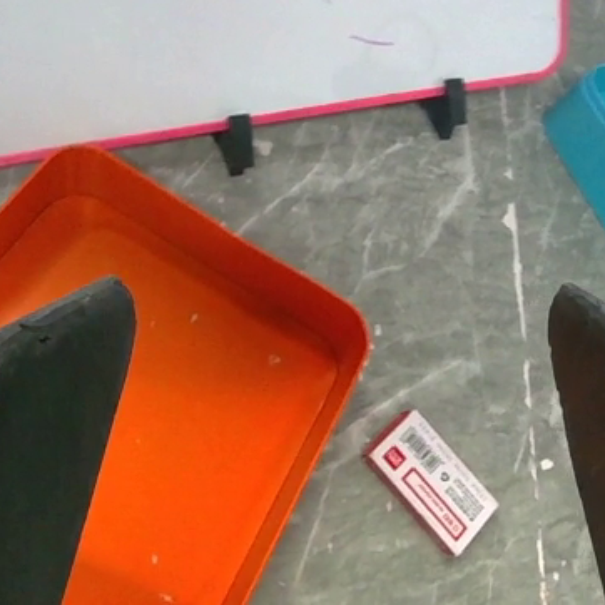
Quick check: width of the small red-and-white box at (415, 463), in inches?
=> 1.5 inches
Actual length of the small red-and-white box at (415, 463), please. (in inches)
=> 2.8 inches
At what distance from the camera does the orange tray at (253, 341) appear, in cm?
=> 39.8 centimetres
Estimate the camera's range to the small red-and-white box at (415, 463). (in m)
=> 0.385 metres
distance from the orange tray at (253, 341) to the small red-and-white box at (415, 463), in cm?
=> 10.9 centimetres
